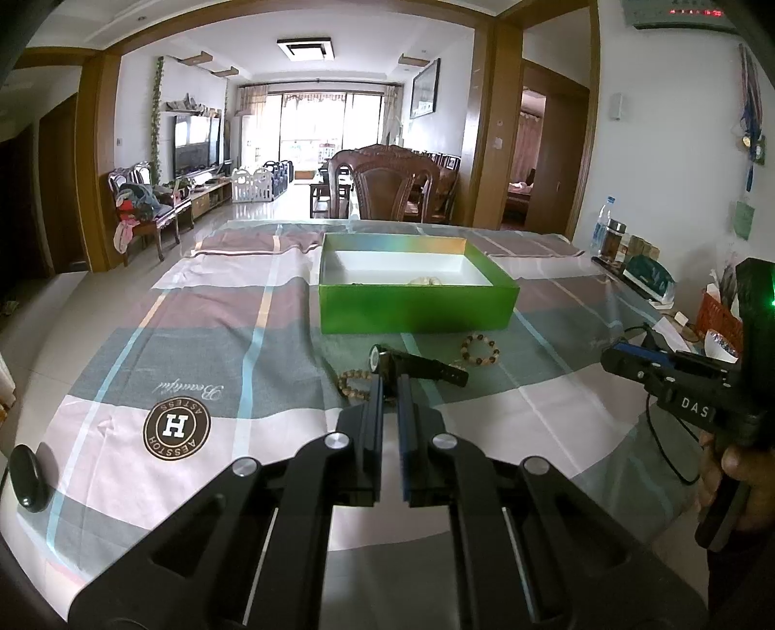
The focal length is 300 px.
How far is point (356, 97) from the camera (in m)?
4.767
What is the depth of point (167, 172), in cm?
285.3
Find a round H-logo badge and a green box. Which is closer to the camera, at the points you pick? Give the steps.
Round H-logo badge: pixel (176, 429), depth ≈ 21.8 cm
Green box: pixel (367, 272), depth ≈ 54.5 cm
Compare the depths: 21.8 < 54.5
Answer: round H-logo badge
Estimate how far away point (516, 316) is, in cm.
46.4
